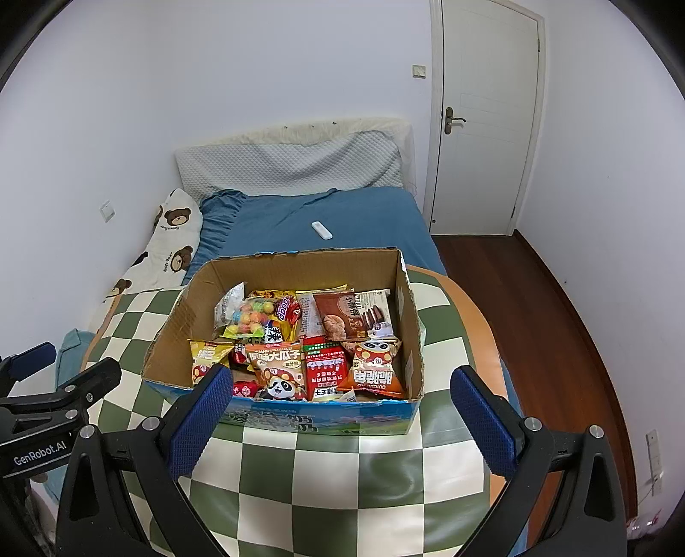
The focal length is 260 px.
From the viewpoint of this photo, the white door seen at (484, 120) is 1.25 meters away.
Measured from the camera, the point at (394, 220) is 1.27 meters away.
Of the point at (504, 196) and the point at (176, 145), the one nearer the lens is the point at (176, 145).
The picture puts the point at (152, 160) at a depth of 1.13 meters.
The point at (176, 145) and the white door seen at (484, 120) sit about 2.01 meters from each other.
From the lens, the point at (282, 205) is about 1.45 meters away.
The real-world distance between the point at (394, 220) and the point at (152, 160) is approximately 1.45 meters.
